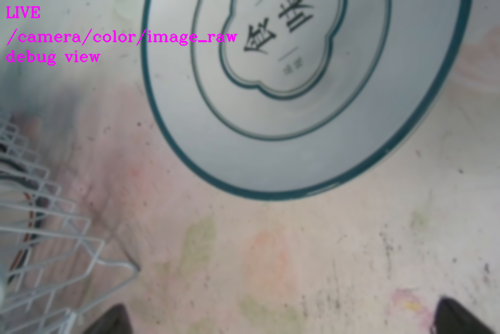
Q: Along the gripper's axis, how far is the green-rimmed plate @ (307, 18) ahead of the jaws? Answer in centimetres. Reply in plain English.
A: 12.0 centimetres more.
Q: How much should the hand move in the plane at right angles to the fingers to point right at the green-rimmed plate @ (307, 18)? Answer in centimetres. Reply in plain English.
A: Move 1.8 centimetres right and 6.7 centimetres up to align with the green-rimmed plate @ (307, 18).
